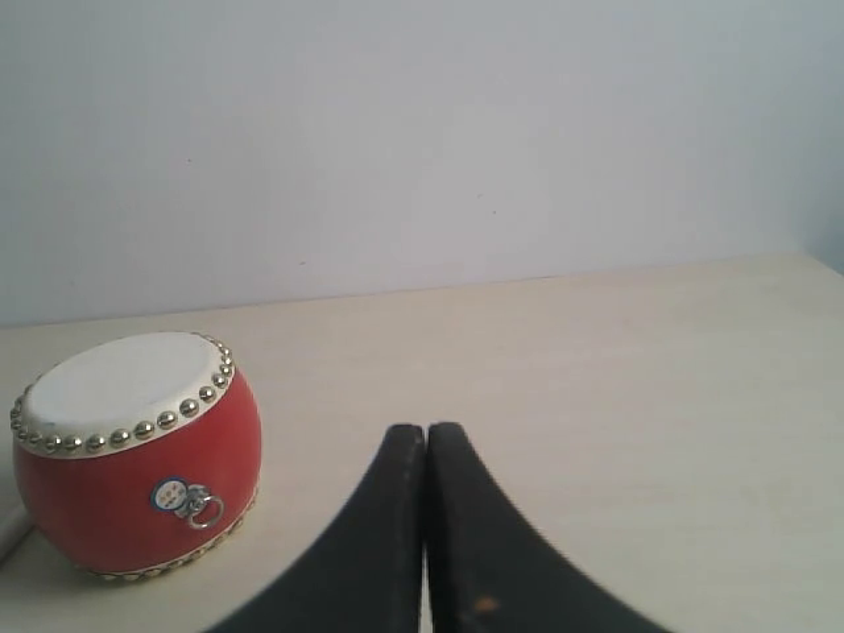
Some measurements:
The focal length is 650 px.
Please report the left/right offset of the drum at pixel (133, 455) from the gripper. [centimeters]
14.7 to the left

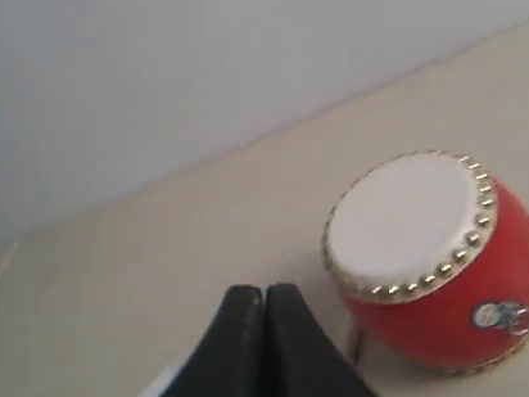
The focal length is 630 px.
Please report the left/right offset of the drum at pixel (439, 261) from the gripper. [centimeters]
10.5 to the right

